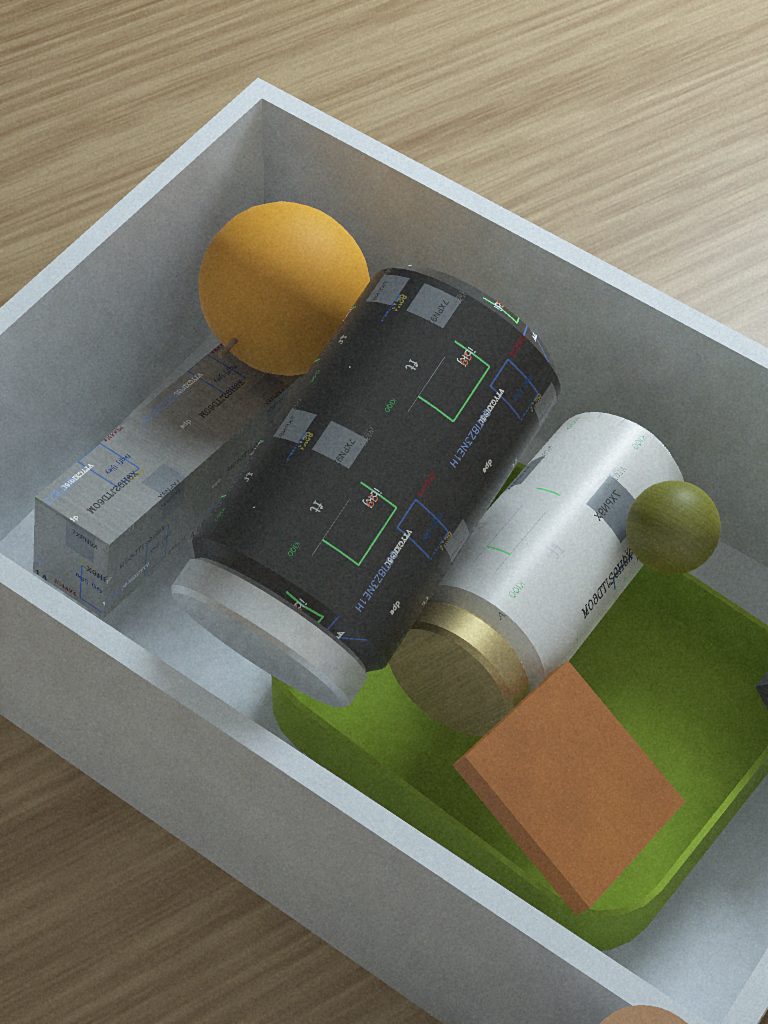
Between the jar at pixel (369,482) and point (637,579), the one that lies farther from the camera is point (637,579).
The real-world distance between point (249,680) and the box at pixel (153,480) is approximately 10.0 centimeters.
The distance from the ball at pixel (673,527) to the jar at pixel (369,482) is 12.5 centimeters.
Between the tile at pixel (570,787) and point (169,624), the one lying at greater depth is point (169,624).
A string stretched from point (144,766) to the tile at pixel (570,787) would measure 16.2 centimeters.
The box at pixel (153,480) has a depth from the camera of 72.4 centimeters.
